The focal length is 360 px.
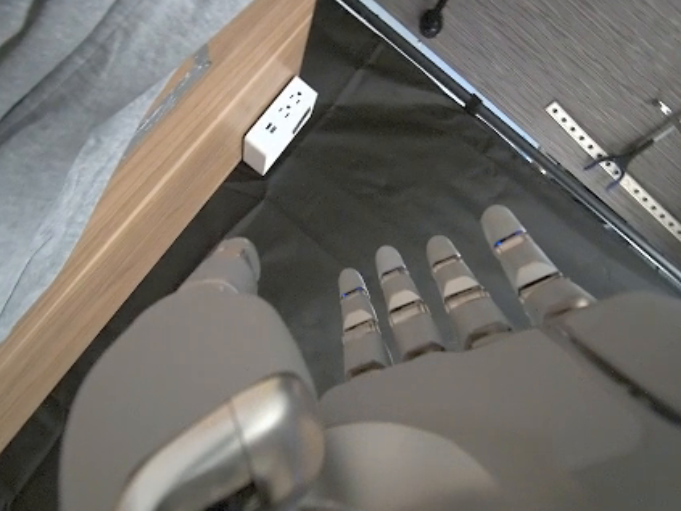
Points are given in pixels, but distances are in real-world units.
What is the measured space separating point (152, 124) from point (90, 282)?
190 millimetres

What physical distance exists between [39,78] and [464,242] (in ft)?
1.97

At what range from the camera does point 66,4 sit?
14.7 cm

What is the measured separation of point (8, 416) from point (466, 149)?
771mm

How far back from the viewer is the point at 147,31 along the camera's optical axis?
0.563ft

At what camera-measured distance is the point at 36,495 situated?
1.411 ft

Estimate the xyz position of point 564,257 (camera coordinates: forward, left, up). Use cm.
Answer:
(66.8, -40.2, -0.4)

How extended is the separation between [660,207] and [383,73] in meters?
1.31

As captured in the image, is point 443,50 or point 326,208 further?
point 443,50

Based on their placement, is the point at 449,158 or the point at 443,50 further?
the point at 443,50

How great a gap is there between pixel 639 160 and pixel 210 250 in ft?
4.89

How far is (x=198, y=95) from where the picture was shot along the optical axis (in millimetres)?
358

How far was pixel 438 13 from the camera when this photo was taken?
1.25 metres

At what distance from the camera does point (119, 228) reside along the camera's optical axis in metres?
0.37

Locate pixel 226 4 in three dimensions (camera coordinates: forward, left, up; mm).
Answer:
(194, 62, 124)

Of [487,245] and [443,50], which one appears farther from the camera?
[443,50]

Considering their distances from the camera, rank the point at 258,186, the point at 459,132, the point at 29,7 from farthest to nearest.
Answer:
the point at 459,132 → the point at 258,186 → the point at 29,7

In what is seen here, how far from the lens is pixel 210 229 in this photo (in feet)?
1.83

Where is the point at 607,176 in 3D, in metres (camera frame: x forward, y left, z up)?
(1.375, -0.973, 0.262)

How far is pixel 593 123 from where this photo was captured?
1.31 metres

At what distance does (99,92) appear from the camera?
17.1cm

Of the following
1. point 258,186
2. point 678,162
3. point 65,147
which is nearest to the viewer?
point 65,147

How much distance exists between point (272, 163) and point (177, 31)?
1.342 feet
